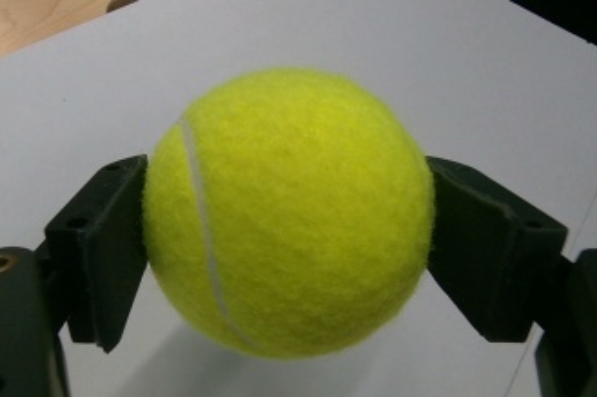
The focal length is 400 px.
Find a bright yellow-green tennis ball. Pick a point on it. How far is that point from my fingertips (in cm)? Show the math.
Where the fingertips would meet: pixel (274, 200), depth ≈ 10.8 cm
Bright yellow-green tennis ball: pixel (287, 205), depth ≈ 6.0 cm
Forward = object depth − fingertip depth = 6.0 − 10.8 = -4.8 cm
Right of the fingertips ≈ 0.0 cm
Down from the fingertips ≈ 0.3 cm
Straight-line distance = √(forward² + right² + down²) = √((-4.8)² + 0.0² + 0.3²) = 4.8 cm
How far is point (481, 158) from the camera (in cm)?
23.7
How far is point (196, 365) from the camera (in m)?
0.15
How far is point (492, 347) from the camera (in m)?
0.17
